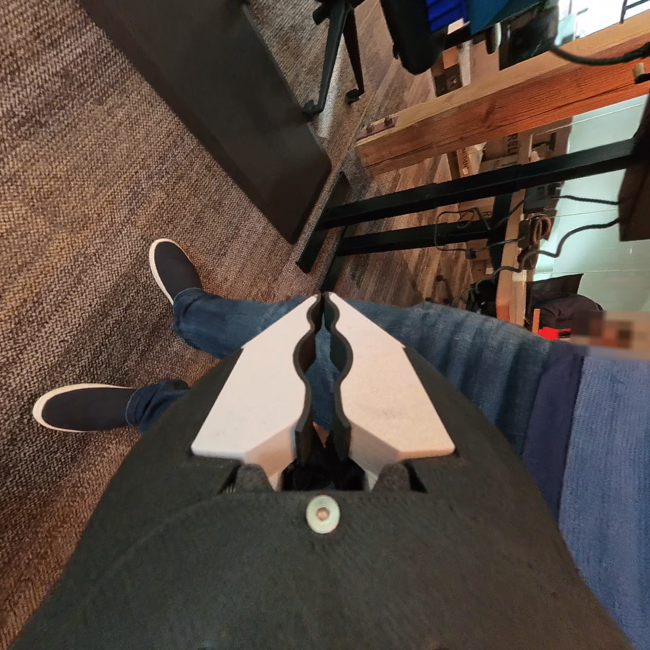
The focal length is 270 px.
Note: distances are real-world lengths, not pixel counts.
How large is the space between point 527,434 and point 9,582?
3.249 feet

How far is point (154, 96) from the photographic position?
71.0 cm

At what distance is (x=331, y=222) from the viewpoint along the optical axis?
120.3 centimetres

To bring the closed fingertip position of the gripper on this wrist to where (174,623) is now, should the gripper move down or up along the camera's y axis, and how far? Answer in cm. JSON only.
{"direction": "down", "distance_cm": 5.7}

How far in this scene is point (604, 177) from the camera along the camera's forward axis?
9.366 ft

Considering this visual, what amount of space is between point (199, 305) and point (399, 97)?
2001mm

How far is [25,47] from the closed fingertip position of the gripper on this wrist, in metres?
0.876

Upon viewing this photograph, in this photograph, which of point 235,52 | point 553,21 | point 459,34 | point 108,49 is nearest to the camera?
point 108,49

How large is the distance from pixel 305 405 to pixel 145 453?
39mm

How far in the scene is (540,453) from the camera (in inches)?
6.22

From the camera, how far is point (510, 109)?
42.59 inches

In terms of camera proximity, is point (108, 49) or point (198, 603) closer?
point (198, 603)

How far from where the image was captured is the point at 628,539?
4.82 inches

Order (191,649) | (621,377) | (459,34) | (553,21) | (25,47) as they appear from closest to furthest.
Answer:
(191,649) < (621,377) < (25,47) < (459,34) < (553,21)

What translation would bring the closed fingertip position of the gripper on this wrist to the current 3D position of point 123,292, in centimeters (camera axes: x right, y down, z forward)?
(-50.9, -6.6, 53.6)

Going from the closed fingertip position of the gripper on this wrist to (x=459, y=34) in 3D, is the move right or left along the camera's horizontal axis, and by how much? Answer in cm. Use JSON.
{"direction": "right", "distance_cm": 47.9}

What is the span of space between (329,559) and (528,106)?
5.095 feet

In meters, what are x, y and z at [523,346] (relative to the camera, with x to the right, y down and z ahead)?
(0.146, 0.016, 0.200)

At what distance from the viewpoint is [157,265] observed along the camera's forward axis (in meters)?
0.720

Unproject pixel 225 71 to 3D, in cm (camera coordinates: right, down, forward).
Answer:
(-30.6, -78.3, 84.2)

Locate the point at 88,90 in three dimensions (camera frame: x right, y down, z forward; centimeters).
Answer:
(-52.8, -52.4, 60.8)

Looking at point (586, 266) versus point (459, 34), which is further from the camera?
point (586, 266)

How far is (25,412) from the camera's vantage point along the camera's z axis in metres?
0.567

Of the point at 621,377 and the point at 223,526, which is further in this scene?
the point at 621,377

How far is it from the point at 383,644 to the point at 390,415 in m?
0.041

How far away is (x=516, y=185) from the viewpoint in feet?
2.640

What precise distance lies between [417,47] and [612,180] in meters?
3.462
